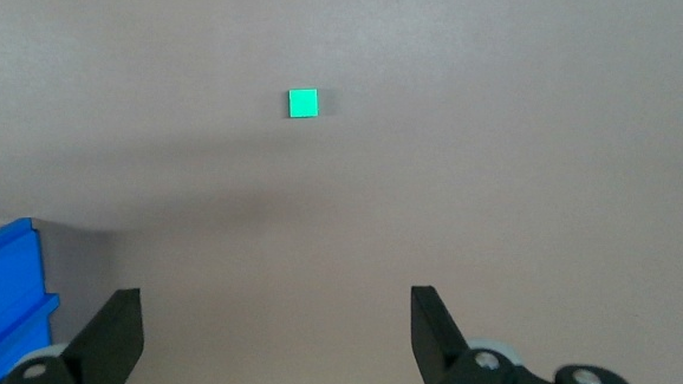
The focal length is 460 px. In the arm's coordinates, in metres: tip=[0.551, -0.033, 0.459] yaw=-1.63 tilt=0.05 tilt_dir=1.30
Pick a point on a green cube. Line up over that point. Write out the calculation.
Green cube: at (303, 98)
Going straight down, the gripper lands at: (312, 137)
Offset right in the image: about -0.011 m
Offset up in the image: about 0.053 m
Image right, in the arm's axes = (cos(yaw), sin(yaw)) = (cos(-1.63), sin(-1.63)) = (-0.059, -0.998)
Image up, in the arm's axes = (-sin(yaw), cos(yaw)) = (0.998, -0.059)
Move = offset right * image right + offset up * image up = -0.011 * (-0.059, -0.998) + 0.053 * (0.998, -0.059) = (0.054, 0.008) m
Target = tip + move = (0.551, -0.033) + (0.054, 0.008) = (0.605, -0.025) m
Length of the move = sqrt(0.054^2 + 0.008^2) = 0.055 m
Lined up already (within 0.02 m)? 0.055 >= 0.02, so no
